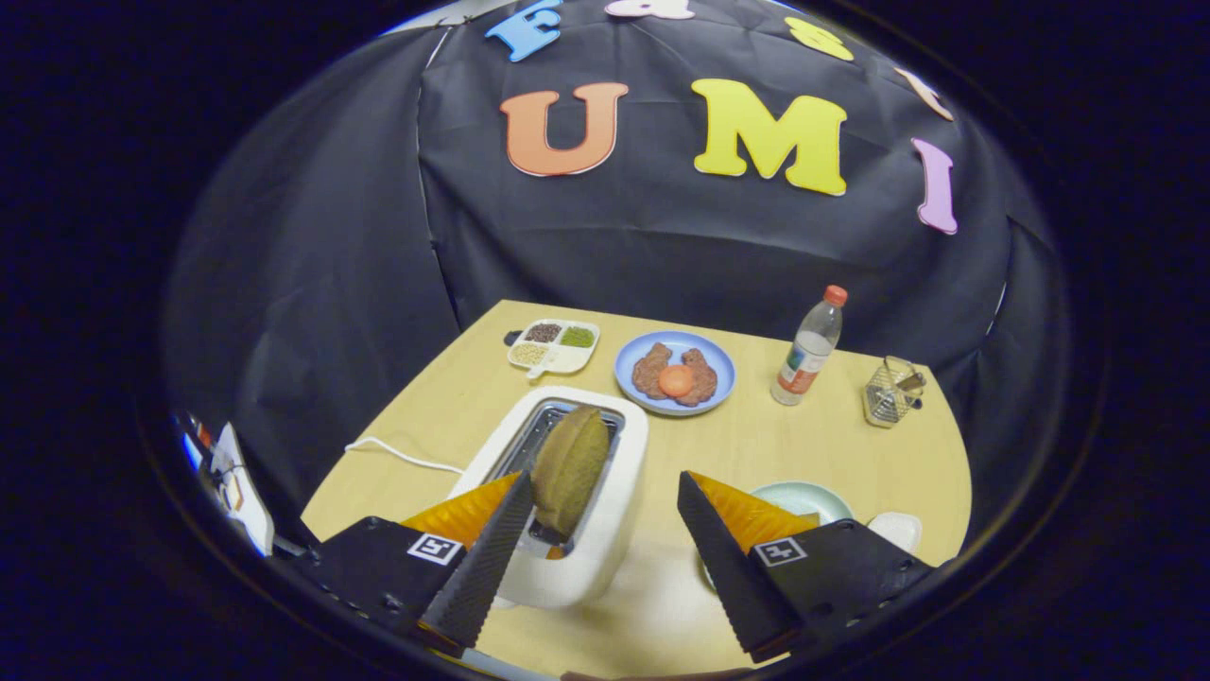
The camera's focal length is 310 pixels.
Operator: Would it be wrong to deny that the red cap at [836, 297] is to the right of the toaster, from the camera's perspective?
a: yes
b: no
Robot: a: yes
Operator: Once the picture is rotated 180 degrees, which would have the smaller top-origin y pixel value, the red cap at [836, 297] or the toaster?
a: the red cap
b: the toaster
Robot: b: the toaster
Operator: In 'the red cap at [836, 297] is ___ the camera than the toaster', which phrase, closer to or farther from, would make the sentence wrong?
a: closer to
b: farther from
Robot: a: closer to
